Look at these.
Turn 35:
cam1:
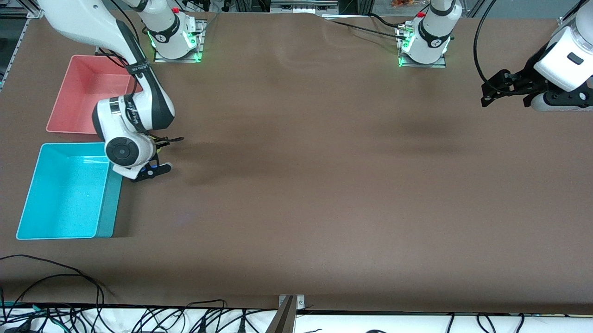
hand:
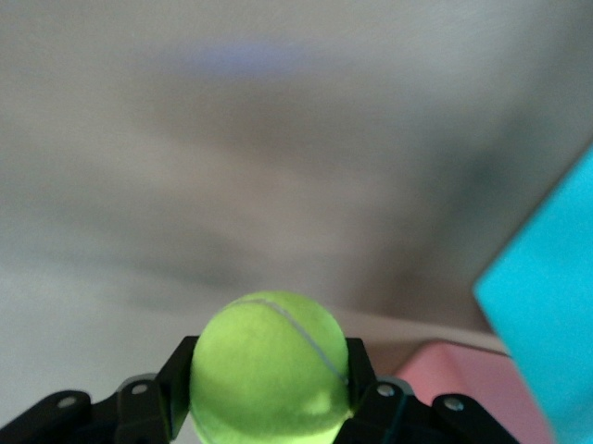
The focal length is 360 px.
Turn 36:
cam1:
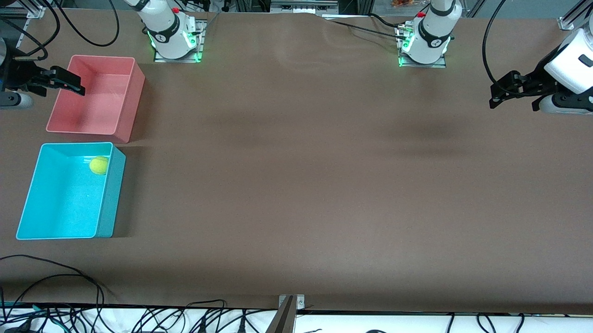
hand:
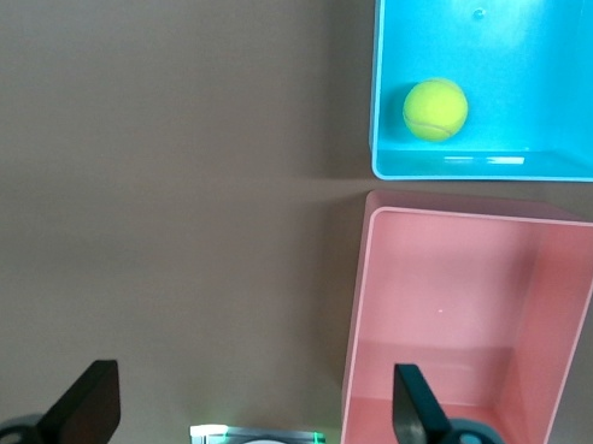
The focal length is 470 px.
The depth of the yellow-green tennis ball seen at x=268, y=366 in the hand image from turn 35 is 5 inches.
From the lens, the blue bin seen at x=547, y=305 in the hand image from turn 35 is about 7 inches away.
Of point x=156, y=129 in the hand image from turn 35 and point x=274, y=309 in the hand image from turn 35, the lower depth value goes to point x=274, y=309 in the hand image from turn 35.
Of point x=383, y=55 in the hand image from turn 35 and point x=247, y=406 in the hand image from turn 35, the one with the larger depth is point x=383, y=55 in the hand image from turn 35.
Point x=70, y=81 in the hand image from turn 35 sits 6 inches from the camera.
